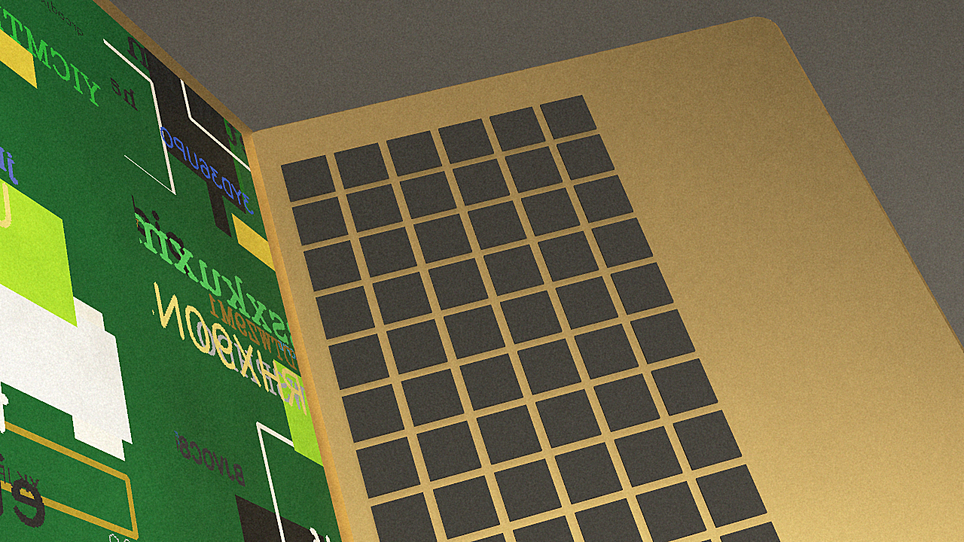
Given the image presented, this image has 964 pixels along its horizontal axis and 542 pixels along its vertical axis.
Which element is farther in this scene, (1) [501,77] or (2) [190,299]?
(1) [501,77]

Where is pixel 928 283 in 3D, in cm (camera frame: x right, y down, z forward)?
(15.1, 0.4, 43.8)

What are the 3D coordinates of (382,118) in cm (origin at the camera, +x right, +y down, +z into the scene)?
(-3.6, -5.5, 46.5)

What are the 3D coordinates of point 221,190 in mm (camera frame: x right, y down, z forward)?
(-82, -25, 408)

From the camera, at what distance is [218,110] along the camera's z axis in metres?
0.44

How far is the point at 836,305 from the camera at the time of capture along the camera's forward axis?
42.0cm

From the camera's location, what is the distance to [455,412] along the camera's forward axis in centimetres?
39.9

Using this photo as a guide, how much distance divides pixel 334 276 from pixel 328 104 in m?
0.09

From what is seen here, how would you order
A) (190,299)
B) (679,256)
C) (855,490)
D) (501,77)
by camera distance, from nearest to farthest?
(190,299), (855,490), (679,256), (501,77)

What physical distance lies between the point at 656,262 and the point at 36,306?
215 mm

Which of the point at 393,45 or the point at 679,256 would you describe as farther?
the point at 393,45

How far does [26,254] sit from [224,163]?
14.2 centimetres

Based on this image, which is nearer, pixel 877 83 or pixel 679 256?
pixel 679 256

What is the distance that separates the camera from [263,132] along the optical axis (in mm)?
462

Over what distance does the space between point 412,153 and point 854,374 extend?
166 mm

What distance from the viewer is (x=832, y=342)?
0.41 m

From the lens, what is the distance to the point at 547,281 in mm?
426

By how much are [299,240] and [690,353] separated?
0.14 m

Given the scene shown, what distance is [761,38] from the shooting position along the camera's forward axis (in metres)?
0.48

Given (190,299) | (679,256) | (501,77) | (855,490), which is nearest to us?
(190,299)

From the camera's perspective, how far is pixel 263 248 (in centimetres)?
41.9

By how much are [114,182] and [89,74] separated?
0.04 m

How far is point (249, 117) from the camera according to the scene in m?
0.48
